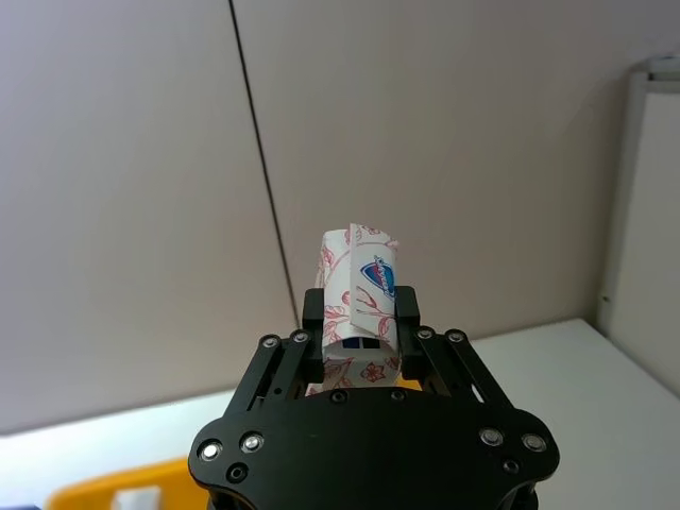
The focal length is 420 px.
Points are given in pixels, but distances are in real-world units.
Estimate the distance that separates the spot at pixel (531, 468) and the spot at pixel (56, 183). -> Approximately 46.9 centimetres.
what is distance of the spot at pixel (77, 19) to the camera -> Approximately 35.4 centimetres.
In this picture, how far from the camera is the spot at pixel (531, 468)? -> Approximately 9.6 centimetres.
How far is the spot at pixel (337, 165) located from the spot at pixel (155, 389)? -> Approximately 37.7 centimetres.
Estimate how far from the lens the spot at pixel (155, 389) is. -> Approximately 54.5 centimetres.
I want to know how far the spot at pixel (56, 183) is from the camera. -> Approximately 41.0 centimetres.
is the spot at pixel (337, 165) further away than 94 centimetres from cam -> No.
